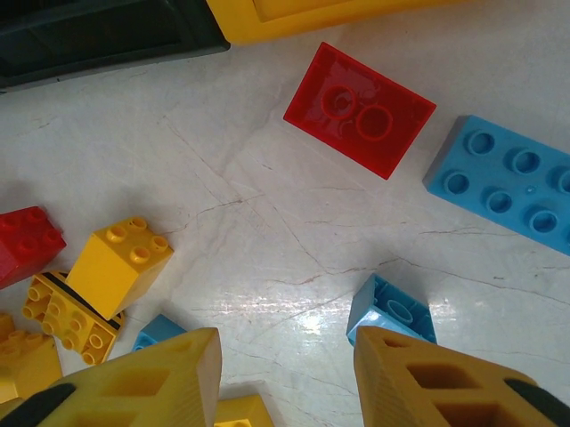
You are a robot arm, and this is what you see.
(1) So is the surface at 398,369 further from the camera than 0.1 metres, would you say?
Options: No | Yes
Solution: No
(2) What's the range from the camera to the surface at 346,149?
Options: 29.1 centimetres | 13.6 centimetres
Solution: 13.6 centimetres
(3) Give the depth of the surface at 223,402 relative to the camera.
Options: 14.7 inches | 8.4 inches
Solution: 8.4 inches
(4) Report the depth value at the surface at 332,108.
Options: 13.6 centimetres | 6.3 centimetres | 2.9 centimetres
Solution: 13.6 centimetres
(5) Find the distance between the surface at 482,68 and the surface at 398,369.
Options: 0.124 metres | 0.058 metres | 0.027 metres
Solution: 0.124 metres
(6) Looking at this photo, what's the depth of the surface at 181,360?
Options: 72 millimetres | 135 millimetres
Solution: 72 millimetres
